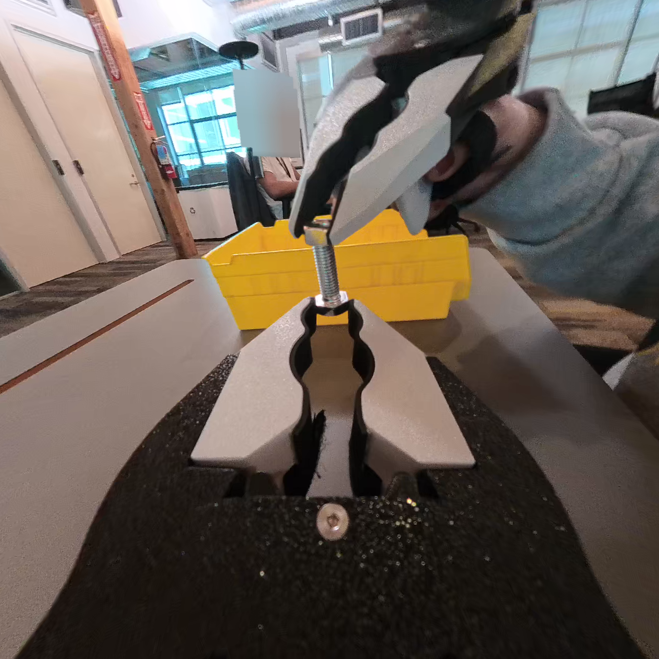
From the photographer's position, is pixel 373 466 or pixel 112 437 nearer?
pixel 373 466

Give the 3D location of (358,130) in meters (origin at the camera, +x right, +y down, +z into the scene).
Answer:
(0.014, -0.100, 0.139)

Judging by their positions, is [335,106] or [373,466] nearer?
[373,466]

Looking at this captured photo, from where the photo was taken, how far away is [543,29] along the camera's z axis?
14.072 ft

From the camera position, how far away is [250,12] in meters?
3.920

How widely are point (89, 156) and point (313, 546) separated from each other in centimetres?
516.7

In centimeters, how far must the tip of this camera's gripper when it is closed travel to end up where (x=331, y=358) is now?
14.9

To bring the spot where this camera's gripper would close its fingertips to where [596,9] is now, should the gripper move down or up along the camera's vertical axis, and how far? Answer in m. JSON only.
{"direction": "up", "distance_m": 4.695}

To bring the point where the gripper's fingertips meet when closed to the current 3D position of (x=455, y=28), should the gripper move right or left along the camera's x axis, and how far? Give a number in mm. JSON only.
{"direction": "right", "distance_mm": 60}

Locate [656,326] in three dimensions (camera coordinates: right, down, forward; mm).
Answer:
(266, -3, 225)

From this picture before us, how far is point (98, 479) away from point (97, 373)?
0.162 meters

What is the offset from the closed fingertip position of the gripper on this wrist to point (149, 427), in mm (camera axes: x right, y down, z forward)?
(-153, 99, 84)

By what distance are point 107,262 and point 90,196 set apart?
833 millimetres

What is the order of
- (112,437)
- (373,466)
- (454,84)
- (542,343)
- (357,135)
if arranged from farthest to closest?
(542,343)
(112,437)
(357,135)
(454,84)
(373,466)

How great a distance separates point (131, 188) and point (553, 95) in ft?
17.739

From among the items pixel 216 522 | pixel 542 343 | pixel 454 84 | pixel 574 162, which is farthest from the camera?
pixel 542 343

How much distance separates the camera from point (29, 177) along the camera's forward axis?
9.880ft

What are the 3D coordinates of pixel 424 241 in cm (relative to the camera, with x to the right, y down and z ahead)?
(9.5, -8.8, 27.8)

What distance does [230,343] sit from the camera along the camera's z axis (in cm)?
34.3

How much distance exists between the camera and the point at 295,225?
0.122m

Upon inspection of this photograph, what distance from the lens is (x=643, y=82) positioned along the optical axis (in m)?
1.542

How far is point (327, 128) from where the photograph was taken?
0.136 m

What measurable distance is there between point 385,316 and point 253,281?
162 mm

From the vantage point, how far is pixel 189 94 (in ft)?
15.377

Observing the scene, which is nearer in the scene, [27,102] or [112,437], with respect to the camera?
[112,437]

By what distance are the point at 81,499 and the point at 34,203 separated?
448.4 cm

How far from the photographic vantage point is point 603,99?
169.2 centimetres
